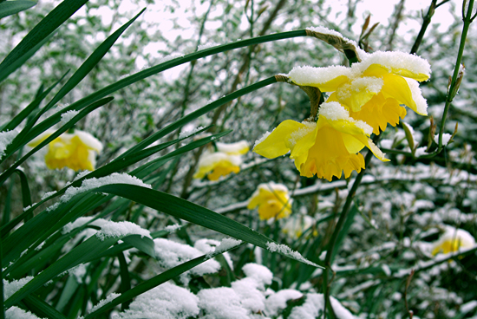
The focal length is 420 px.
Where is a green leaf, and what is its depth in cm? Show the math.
Position in the image: (192, 215)
Edges: (99, 187), (317, 265)
Size in the image = sqrt((317 - 99)**2 + (265 - 187)**2) = 232 px
Real size ~ 12.4 cm
Depth = focal length * real size / size in the image = 420 * 12.4 / 232 = 22.4 cm
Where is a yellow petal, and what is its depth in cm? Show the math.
Position in the image: (395, 71)
Edges: (366, 69), (428, 76)
Size in the image = sqrt((428 - 366)**2 + (76 - 69)**2) = 62 px
Real size ~ 3.9 cm
Depth = focal length * real size / size in the image = 420 * 3.9 / 62 = 26.4 cm
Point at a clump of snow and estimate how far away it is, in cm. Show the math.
Position in the image: (99, 184)
Edges: (49, 207), (136, 177)
Size in the image = sqrt((136 - 49)**2 + (207 - 177)**2) = 92 px
Real size ~ 5.6 cm
Depth = focal length * real size / size in the image = 420 * 5.6 / 92 = 25.6 cm
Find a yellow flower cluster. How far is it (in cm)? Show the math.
Position in the image: (349, 113)
Edges: (269, 158), (425, 61)
Size in the image = sqrt((425 - 269)**2 + (158 - 61)**2) = 184 px
Real size ~ 11.6 cm
Depth = focal length * real size / size in the image = 420 * 11.6 / 184 = 26.5 cm
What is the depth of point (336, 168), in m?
0.285
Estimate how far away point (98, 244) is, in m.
0.250
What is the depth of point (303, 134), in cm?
26.6
